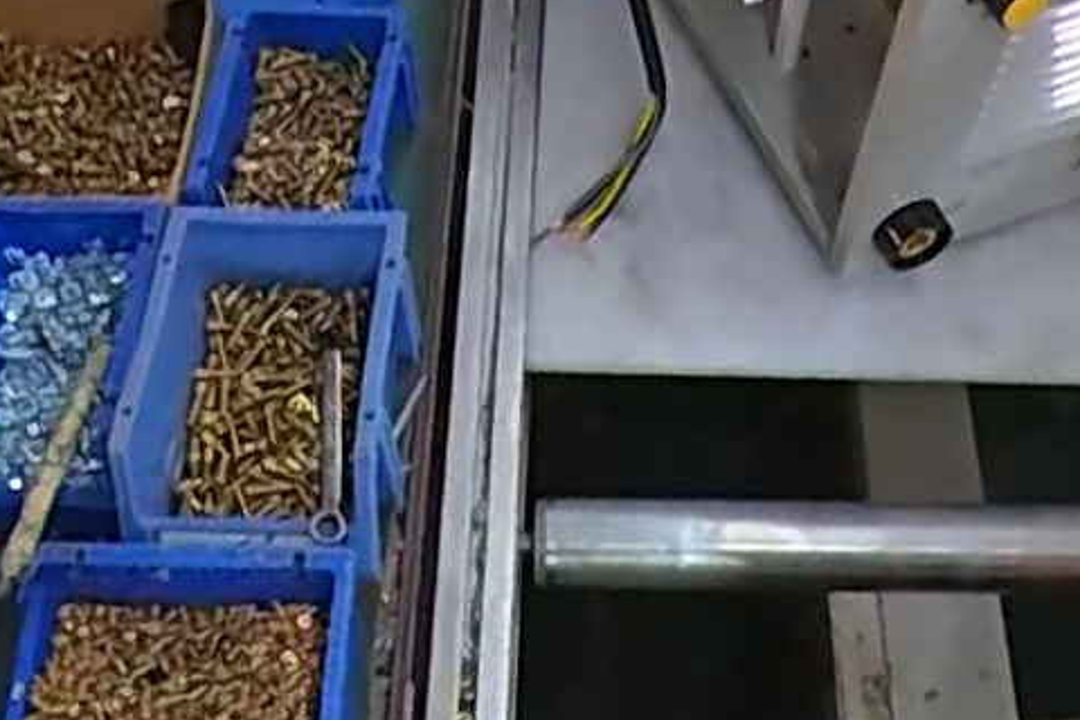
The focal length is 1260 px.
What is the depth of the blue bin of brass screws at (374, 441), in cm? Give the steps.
Edge pixels: (365, 211), (367, 571)
Physical span ≈ 17.8 cm
Span in pixels = √((367 − 365)² + (571 − 211)²) = 360 px
Depth = focal length × physical span / span in pixels = 1260 × 17.8 / 360 = 62.3 cm
